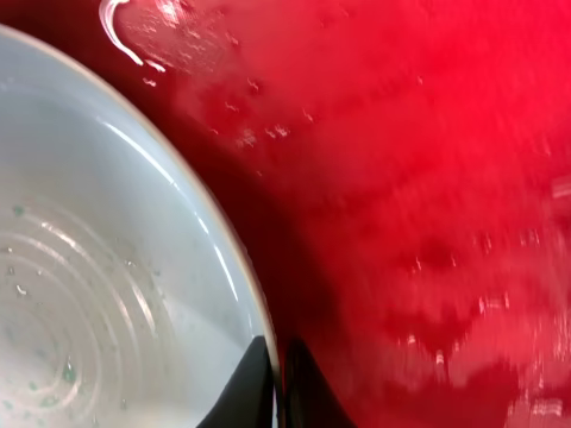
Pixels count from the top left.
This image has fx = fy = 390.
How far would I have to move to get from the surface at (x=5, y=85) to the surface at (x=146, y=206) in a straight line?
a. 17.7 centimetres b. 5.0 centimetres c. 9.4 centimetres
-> b
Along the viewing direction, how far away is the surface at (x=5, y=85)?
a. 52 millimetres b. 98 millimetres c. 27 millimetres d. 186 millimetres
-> b
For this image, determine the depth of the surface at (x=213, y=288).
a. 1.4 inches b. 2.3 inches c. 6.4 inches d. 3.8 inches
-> d
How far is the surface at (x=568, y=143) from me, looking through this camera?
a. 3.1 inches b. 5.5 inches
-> a
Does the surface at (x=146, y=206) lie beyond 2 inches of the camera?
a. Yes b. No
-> a
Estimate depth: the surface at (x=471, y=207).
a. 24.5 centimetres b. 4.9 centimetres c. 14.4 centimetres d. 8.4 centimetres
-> d
